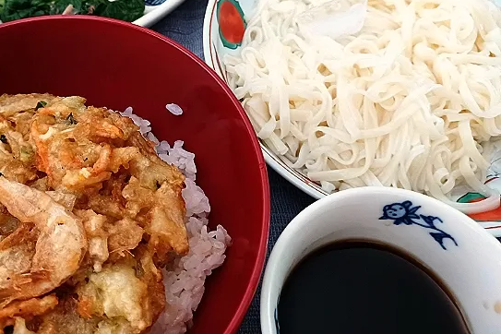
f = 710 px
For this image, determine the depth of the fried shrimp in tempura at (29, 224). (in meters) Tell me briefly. The depth is 0.234 m.
